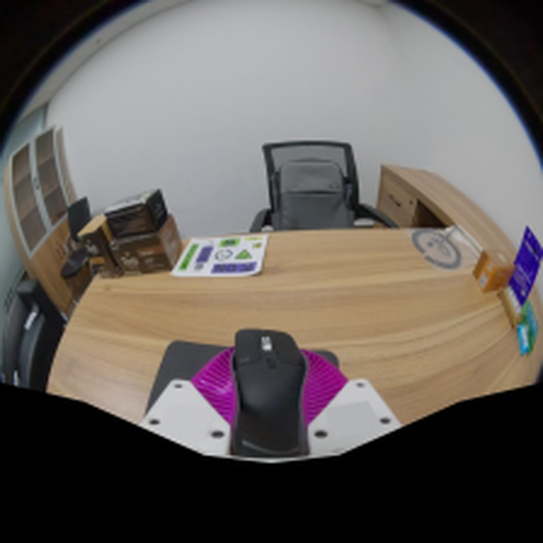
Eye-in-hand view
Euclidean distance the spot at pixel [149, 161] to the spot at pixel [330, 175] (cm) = 145.8
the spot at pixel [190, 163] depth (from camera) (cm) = 140.1
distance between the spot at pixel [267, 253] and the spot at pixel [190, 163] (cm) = 137.4
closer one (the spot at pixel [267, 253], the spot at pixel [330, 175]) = spot at pixel [267, 253]
